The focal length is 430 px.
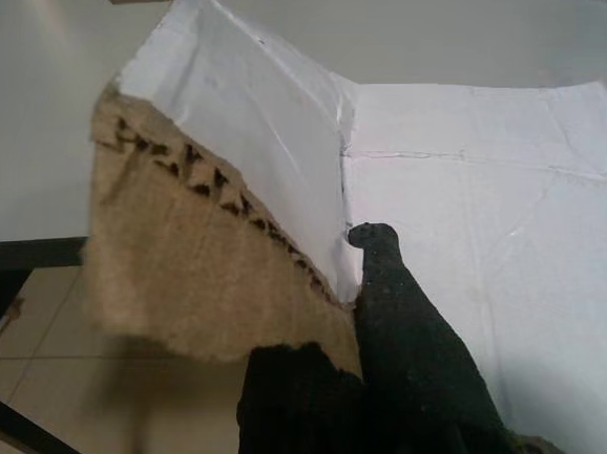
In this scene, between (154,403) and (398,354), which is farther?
(154,403)

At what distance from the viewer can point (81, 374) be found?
0.899 metres

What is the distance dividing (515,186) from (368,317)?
89mm

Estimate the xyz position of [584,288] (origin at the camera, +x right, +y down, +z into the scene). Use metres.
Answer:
(0.069, 0.015, 0.104)

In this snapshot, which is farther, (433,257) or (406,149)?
(406,149)

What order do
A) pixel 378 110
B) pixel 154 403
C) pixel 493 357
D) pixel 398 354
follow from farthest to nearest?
pixel 154 403 → pixel 378 110 → pixel 493 357 → pixel 398 354

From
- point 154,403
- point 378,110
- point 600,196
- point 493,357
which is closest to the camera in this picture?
point 493,357

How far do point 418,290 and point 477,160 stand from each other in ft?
0.285

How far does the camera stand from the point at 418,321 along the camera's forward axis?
0.209ft

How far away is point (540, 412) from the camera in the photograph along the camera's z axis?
3.42 inches

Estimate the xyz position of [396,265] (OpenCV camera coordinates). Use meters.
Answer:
(0.016, 0.007, 0.075)

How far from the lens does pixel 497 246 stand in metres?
0.115

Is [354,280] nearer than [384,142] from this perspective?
Yes

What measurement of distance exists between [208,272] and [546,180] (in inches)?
4.58

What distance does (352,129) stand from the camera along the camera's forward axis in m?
0.154

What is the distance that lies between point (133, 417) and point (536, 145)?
0.879m

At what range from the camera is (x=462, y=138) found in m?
0.149

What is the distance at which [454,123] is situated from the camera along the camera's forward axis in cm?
15.6

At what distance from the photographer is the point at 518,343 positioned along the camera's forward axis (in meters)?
0.097

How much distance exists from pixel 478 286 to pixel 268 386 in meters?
0.068

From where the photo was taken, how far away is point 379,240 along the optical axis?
86mm

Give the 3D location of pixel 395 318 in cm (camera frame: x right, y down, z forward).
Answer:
(1.4, 1.4, 6.5)

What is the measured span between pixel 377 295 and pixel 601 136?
0.125 m
